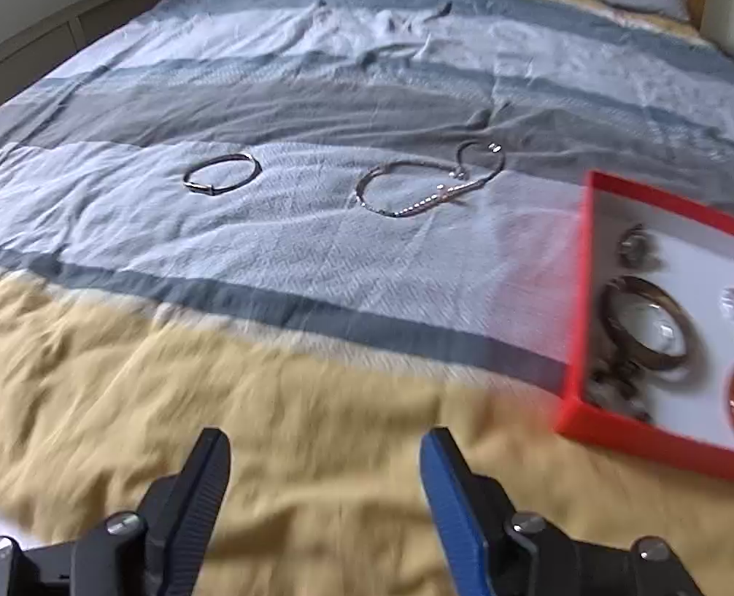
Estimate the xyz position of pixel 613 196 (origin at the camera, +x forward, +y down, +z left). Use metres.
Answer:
(0.313, -0.082, -0.199)

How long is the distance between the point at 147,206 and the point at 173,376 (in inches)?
7.41

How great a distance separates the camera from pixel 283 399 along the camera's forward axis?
0.758ft

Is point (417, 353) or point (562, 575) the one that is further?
point (417, 353)

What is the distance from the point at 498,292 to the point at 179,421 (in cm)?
20.7

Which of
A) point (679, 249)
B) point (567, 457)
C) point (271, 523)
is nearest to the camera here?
point (271, 523)

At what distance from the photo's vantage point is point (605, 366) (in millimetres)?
237

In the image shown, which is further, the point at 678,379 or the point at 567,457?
the point at 678,379

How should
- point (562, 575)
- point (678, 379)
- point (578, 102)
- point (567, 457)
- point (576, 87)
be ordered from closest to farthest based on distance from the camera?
point (562, 575) → point (567, 457) → point (678, 379) → point (578, 102) → point (576, 87)

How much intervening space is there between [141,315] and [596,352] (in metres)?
0.292

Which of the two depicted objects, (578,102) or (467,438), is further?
(578,102)

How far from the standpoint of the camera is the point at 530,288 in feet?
0.922

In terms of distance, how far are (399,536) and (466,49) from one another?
648 millimetres

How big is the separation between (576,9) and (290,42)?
78.8cm

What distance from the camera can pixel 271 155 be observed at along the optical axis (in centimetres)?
39.2

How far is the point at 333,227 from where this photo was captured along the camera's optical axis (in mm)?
322

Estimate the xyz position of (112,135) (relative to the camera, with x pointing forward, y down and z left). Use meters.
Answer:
(0.454, -0.203, 0.302)

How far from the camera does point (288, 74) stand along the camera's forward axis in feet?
1.721

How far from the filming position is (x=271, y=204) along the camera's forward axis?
0.343 metres

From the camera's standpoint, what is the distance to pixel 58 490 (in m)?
0.183

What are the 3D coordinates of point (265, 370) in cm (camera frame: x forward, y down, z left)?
(24.4, 4.1, 5.7)

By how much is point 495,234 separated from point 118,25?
198.1 cm

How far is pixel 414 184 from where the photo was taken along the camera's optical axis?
1.172 ft
